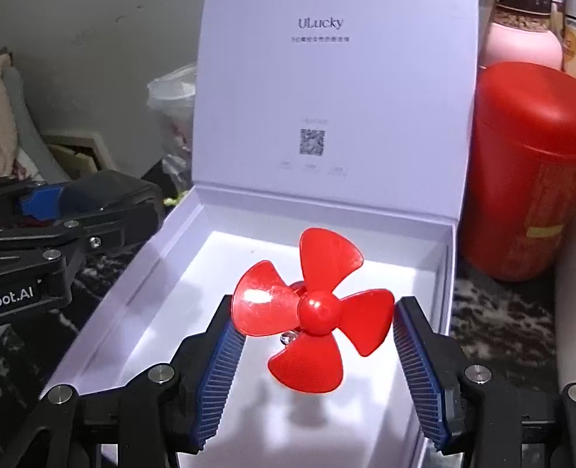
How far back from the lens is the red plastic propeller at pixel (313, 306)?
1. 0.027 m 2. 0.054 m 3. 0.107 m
3.

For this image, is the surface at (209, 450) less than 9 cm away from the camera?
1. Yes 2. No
2.

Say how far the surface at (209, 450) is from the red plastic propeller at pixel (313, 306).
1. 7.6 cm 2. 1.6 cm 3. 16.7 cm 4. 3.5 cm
3.

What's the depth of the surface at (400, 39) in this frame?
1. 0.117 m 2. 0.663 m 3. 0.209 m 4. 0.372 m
3.

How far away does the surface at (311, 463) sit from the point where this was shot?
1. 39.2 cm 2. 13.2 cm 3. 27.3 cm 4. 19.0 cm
4.

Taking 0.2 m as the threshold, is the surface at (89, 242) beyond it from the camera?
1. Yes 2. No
2.

